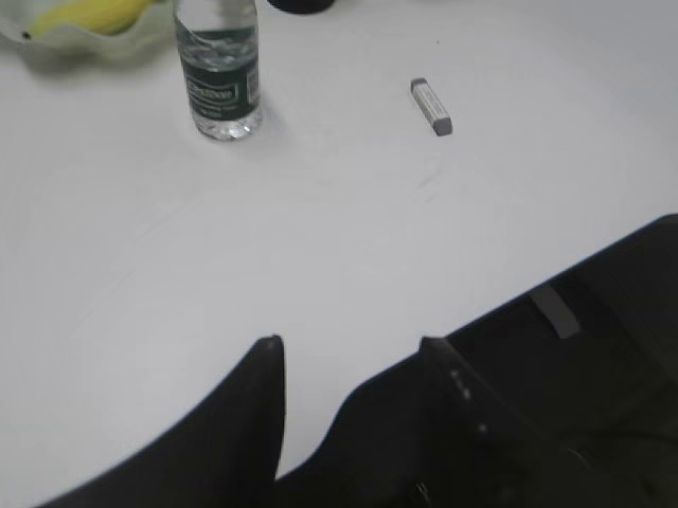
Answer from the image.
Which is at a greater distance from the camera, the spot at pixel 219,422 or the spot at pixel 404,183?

the spot at pixel 404,183

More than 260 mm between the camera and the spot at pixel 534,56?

yes

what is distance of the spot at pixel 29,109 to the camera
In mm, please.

438 mm

